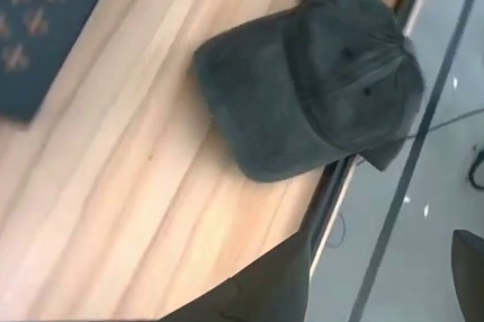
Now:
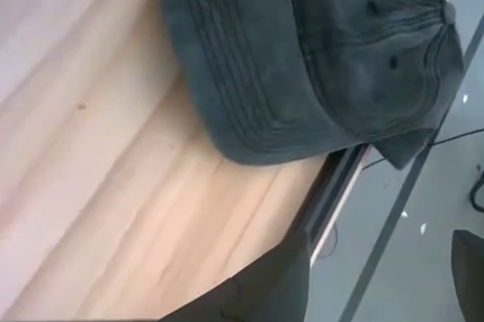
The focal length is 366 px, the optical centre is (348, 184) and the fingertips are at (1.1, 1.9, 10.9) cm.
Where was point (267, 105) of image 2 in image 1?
[275, 140]
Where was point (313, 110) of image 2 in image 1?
[310, 138]
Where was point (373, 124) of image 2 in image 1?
[357, 140]
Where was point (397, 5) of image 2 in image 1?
[368, 45]
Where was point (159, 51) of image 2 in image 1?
[196, 110]
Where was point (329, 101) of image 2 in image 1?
[322, 131]
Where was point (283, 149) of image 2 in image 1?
[289, 168]
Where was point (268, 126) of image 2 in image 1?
[277, 154]
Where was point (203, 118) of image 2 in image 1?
[232, 154]
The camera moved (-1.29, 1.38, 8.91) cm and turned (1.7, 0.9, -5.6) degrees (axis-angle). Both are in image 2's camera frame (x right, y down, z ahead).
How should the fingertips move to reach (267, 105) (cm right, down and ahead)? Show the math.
In image 1: (275, 140)
Lens distortion: small
Without the rotation = (275, 140) rotated by (-1.7, -0.9, 5.6) degrees = (273, 144)
Disparity in y = 144 - 105 = 39 px
Pixels from centre = 144 - 184 = -40 px
Depth = (focal length · move down - pixels from centre · move ahead) / disparity = (366 · 1.38 - (-40) · 8.91) / 39 = (505.08 - (-356.4)) / 39 = 861.48 / 39 = 22.1 cm
Right of the camera = (x - centre x) · depth / focal length = (267 - 348) · 22.1 / 366 = -4.9 cm
Down from the camera = (y - centre y) · depth / focal length = (105 - 184) · 22.1 / 366 = -4.8 cm
From the fingertips = (right, down, depth) - fingertips = (-4.9, -4.8, 22.1) - (1.1, 1.9, 10.9) = (-6.0, -6.7, 11.2) cm
Is that point where the fingertips would close? no
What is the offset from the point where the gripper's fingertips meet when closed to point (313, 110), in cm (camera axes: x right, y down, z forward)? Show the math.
In image 1: (310, 138)
Lens distortion: small
Without the rotation = (310, 138) rotated by (-1.7, -0.9, 5.6) degrees = (308, 145)
Disparity in y = 145 - 110 = 35 px
Pixels from centre = 145 - 184 = -39 px
Depth = (focal length · move down - pixels from centre · move ahead) / disparity = (366 · 1.38 - (-39) · 8.91) / 35 = (505.08 - (-347.49)) / 35 = 852.57 / 35 = 24.4 cm
Right of the camera = (x - centre x) · depth / focal length = (313 - 348) · 24.4 / 366 = -2.3 cm
Down from the camera = (y - centre y) · depth / focal length = (110 - 184) · 24.4 / 366 = -4.9 cm
From the fingertips = (right, down, depth) - fingertips = (-2.3, -4.9, 24.4) - (1.1, 1.9, 10.9) = (-3.4, -6.8, 13.5) cm
Is that point where the fingertips would close? no
